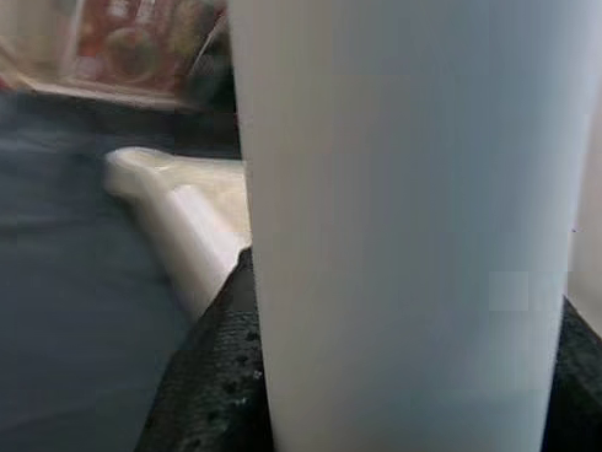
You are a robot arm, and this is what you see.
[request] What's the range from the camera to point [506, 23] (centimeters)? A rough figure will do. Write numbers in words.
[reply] five centimetres
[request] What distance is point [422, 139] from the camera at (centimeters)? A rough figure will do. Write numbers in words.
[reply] five centimetres
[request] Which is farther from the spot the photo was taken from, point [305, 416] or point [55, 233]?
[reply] point [55, 233]
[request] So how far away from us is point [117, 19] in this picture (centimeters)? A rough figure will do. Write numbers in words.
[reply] eighty-one centimetres
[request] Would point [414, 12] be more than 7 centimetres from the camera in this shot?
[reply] no
